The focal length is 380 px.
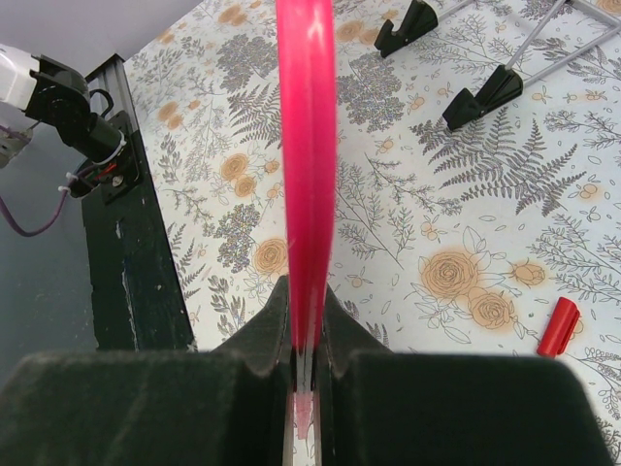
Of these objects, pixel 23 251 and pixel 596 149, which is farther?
pixel 23 251

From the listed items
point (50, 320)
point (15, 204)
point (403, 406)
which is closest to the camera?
point (403, 406)

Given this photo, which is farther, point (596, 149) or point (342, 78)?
point (342, 78)

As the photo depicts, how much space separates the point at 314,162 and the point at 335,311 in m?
0.058

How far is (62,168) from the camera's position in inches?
26.03

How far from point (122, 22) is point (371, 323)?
776 millimetres

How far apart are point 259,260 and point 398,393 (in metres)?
0.361

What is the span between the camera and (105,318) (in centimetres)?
44.3

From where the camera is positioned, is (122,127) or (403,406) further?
(122,127)

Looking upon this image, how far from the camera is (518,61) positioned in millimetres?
369

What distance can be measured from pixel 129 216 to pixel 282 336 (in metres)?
0.492

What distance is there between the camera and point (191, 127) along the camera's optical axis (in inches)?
21.61

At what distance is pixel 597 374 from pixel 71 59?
37.07 inches

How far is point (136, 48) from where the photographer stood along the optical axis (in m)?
0.780

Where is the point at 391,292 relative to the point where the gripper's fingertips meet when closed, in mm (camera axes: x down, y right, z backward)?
(27, 68, -167)

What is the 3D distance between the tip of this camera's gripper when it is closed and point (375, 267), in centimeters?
19.3

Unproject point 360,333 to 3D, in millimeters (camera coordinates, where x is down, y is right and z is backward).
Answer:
(23, 12, -92)

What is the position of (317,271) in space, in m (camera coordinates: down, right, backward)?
(0.006, 0.001, -0.072)

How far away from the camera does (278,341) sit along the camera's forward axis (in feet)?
0.282

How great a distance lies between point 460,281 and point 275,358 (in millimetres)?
257

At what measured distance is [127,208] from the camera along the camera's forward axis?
52.6cm

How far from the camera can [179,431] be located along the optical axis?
0.031 metres

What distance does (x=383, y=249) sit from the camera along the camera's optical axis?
33.8 centimetres

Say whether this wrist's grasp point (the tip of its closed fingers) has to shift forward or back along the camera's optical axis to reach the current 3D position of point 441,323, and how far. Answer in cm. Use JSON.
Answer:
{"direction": "forward", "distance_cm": 14.0}

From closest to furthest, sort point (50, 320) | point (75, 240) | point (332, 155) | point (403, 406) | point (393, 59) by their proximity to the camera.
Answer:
point (403, 406) → point (332, 155) → point (393, 59) → point (50, 320) → point (75, 240)

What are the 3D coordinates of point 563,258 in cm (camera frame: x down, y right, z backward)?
(1.5, 18.4, -27.5)

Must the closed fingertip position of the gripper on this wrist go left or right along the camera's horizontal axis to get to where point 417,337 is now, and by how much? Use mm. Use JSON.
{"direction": "right", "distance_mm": 83}
